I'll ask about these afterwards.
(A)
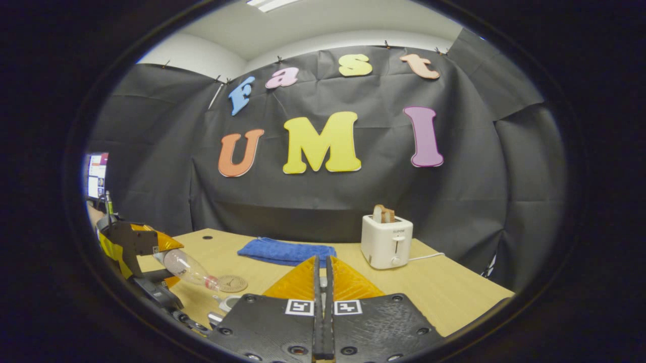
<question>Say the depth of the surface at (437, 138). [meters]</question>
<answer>Approximately 0.532 meters</answer>
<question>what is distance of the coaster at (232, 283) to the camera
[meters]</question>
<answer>Approximately 0.289 meters</answer>
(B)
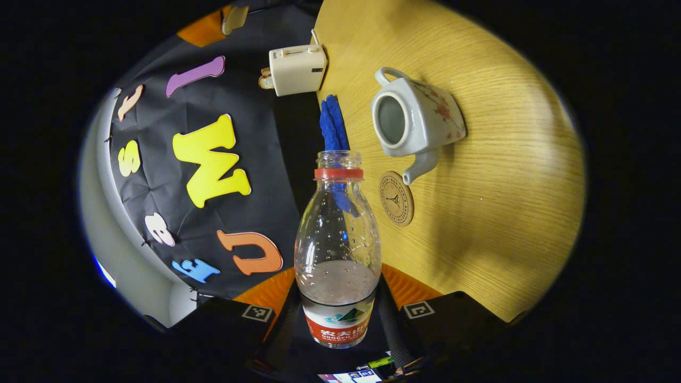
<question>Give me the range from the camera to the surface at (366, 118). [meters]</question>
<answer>Approximately 0.279 meters</answer>
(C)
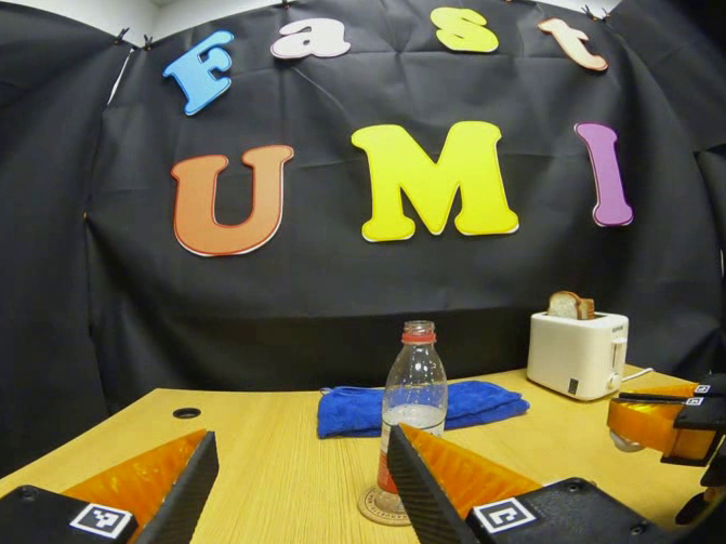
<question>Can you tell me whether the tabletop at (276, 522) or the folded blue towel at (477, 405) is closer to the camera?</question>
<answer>The tabletop</answer>
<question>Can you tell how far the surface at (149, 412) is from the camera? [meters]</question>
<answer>Approximately 0.478 meters</answer>
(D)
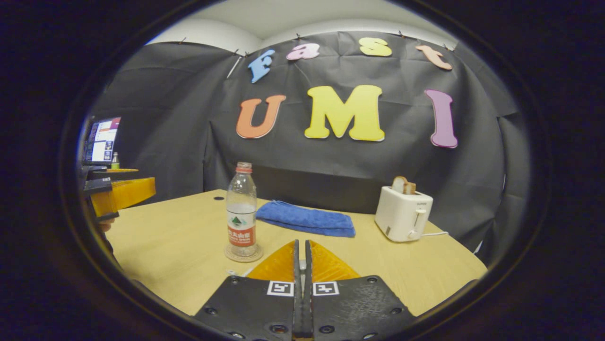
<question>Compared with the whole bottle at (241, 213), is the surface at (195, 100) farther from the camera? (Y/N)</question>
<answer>Y</answer>
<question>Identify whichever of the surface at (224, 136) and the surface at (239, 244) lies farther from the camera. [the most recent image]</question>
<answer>The surface at (224, 136)</answer>
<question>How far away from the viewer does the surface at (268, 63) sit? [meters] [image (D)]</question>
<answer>Approximately 0.823 meters</answer>
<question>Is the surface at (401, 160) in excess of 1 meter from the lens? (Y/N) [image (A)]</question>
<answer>N</answer>
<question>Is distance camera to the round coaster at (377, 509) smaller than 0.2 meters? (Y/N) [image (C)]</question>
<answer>N</answer>
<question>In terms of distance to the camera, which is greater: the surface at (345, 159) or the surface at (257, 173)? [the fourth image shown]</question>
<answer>The surface at (257, 173)</answer>
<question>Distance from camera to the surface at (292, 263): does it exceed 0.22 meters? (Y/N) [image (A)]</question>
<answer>Y</answer>
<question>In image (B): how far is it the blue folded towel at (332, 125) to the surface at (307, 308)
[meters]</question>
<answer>Approximately 0.409 meters</answer>
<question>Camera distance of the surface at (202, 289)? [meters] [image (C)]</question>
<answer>Approximately 0.671 meters</answer>
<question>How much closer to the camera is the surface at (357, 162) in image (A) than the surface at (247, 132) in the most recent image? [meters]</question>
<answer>0.153 meters</answer>
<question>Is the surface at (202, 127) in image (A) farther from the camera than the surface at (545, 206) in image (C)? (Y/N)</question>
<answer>Y</answer>
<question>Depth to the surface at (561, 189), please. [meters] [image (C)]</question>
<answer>Approximately 0.698 meters</answer>
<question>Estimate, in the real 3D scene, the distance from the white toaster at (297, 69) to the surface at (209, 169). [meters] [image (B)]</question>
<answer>Approximately 0.497 meters</answer>
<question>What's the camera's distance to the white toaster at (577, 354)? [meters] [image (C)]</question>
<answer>Approximately 0.499 meters</answer>
